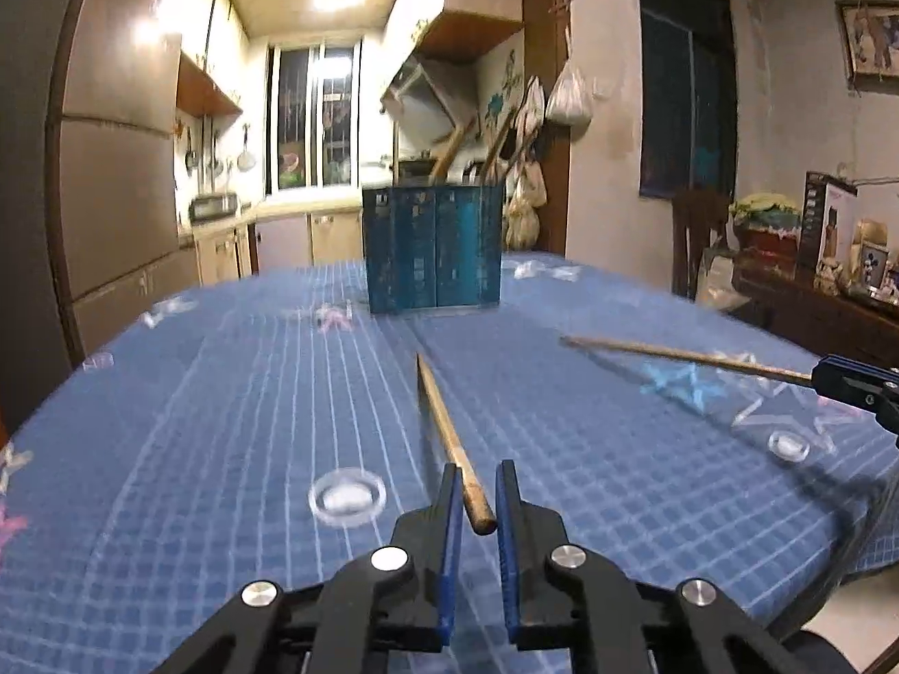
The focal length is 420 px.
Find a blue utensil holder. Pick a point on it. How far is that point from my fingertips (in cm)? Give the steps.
Where the fingertips would meet: at (478, 487), depth ≈ 13.1 cm
Blue utensil holder: at (435, 250), depth ≈ 41.5 cm
Forward = object depth − fingertip depth = 41.5 − 13.1 = 28.4 cm
Right of the fingertips ≈ -4.4 cm
Down from the fingertips ≈ -16.4 cm
Straight-line distance = √(forward² + right² + down²) = √(28.4² + (-4.4)² + (-16.4)²) = 33.1 cm
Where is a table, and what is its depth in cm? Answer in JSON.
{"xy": [217, 402], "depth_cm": 25.7}
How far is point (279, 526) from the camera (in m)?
0.159
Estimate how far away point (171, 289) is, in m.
0.897
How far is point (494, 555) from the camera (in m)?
0.152
